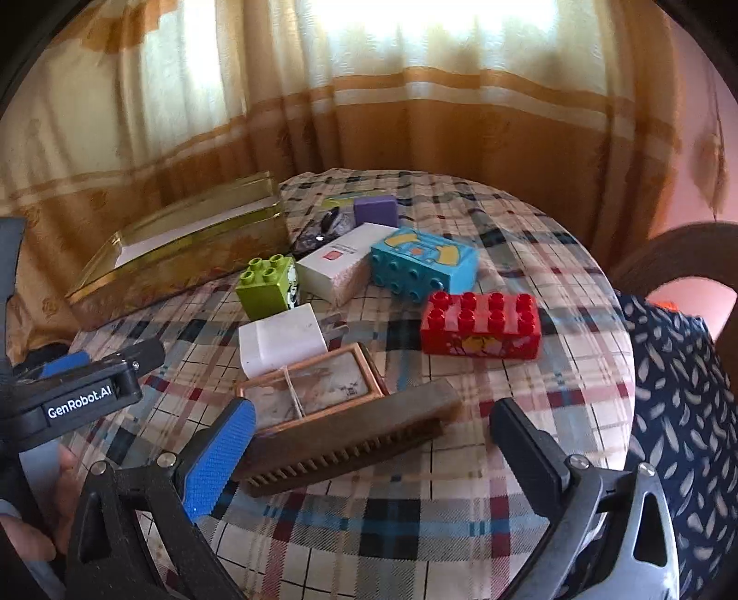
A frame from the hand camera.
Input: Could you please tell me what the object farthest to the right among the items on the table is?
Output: A red toy building brick
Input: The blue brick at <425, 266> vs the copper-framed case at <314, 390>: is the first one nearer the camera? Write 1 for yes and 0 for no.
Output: 0
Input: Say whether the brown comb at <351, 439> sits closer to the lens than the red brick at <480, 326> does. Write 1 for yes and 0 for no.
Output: 1
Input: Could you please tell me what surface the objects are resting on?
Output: A round table with a plaid tablecloth
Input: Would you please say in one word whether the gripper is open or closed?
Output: Open
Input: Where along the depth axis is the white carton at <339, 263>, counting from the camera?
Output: 0.187 meters
